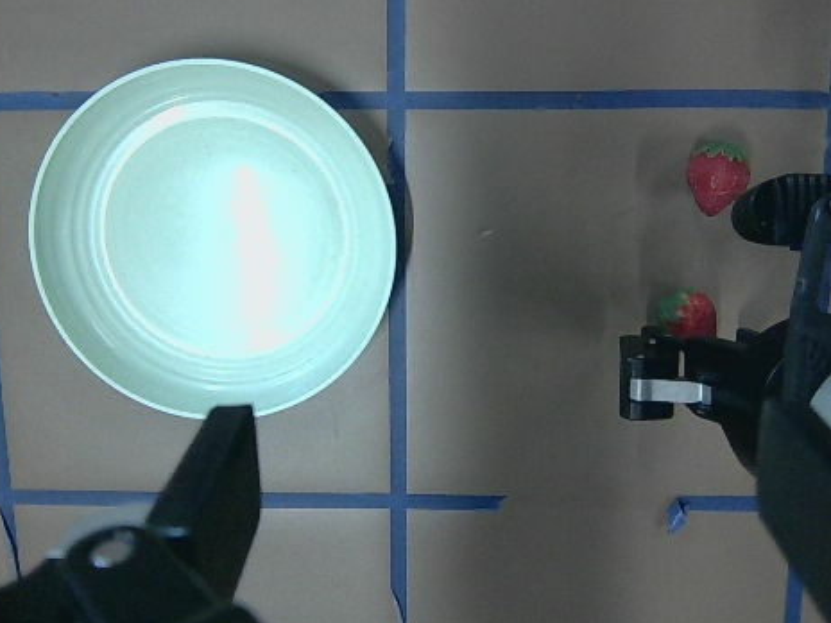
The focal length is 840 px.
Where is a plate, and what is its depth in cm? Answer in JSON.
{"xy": [214, 228], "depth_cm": 46.6}
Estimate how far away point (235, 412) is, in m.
0.139
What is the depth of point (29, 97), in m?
0.460
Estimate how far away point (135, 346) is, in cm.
47.4
